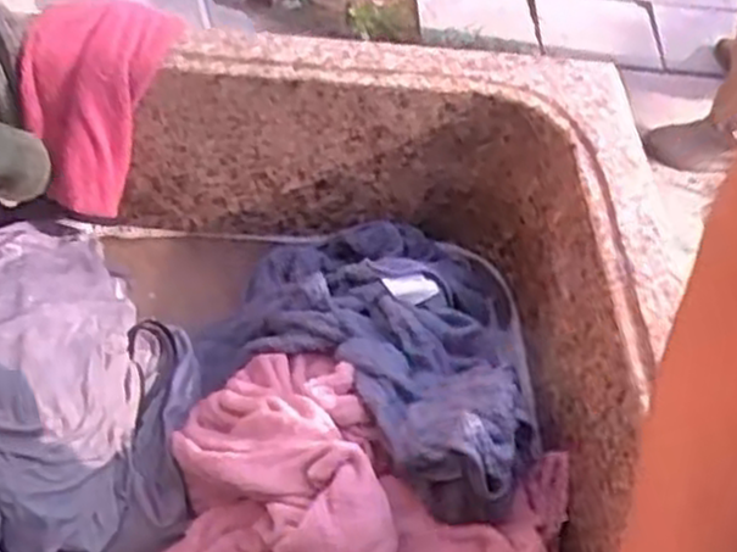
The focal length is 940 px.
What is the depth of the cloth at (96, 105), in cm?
70.1
